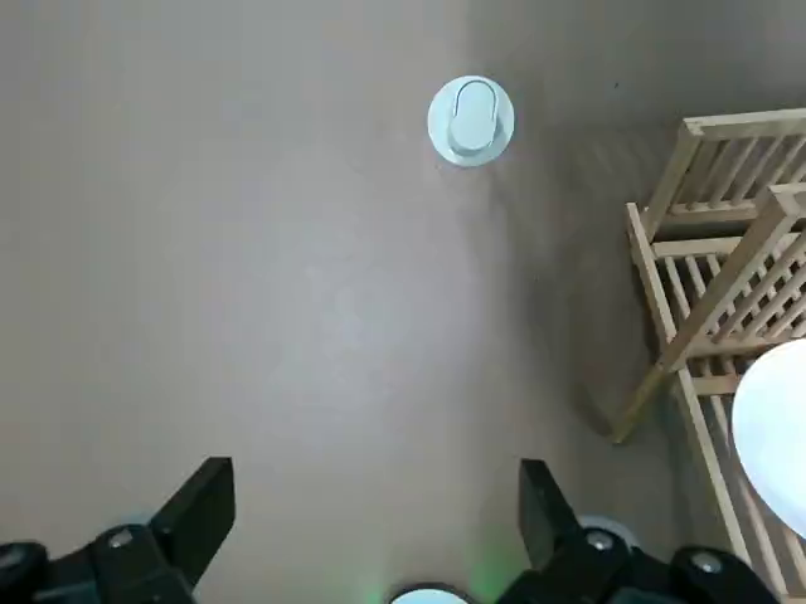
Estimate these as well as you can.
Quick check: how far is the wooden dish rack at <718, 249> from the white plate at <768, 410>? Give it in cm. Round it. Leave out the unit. 19
